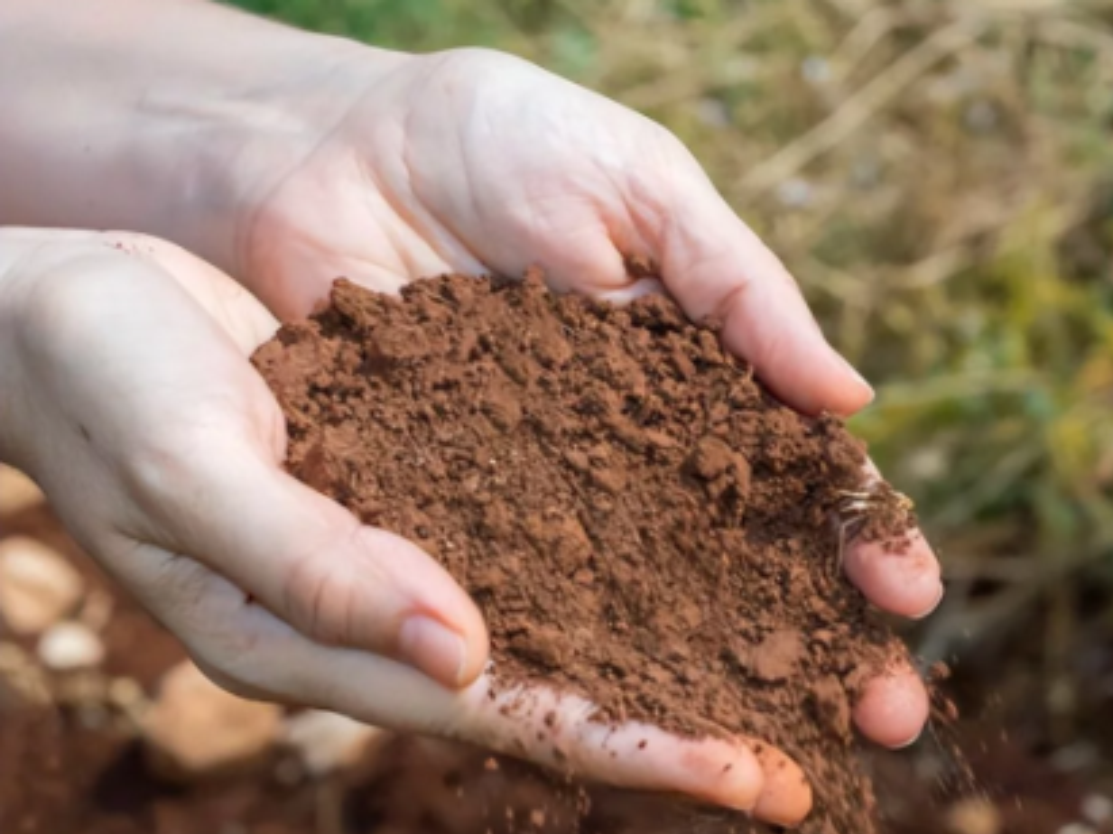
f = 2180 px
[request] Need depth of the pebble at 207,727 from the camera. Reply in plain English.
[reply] The z-distance from the camera to the pebble at 207,727 is 58 centimeters.
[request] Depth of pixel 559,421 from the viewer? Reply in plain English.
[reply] From the viewpoint of this photo, pixel 559,421 is 49 centimeters away.
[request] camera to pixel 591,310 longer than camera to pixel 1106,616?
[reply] no
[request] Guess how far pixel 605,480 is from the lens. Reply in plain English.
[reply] The distance from the camera to pixel 605,480 is 48 centimeters.
